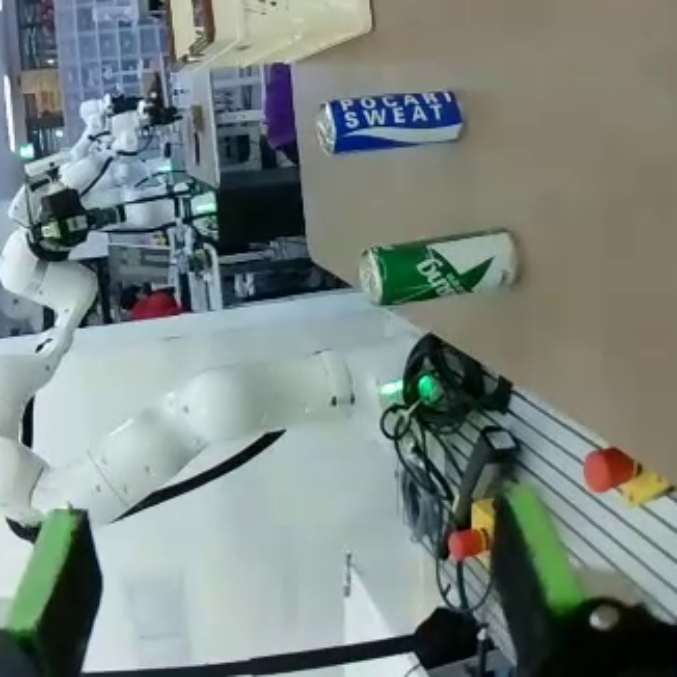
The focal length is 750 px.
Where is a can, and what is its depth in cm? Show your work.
Location: (395, 119)
Edge pixels: (317, 129), (462, 113)
Span in the image = √((462 − 317)² + (129 − 113)²) = 146 px
Real span ≈ 14.1 cm
Depth = focal length × real span ÷ span in the image = 750 × 14.1 ÷ 146 = 72.4 cm
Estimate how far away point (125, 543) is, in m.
2.18
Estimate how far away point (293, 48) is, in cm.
103.8
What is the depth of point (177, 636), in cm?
225.2
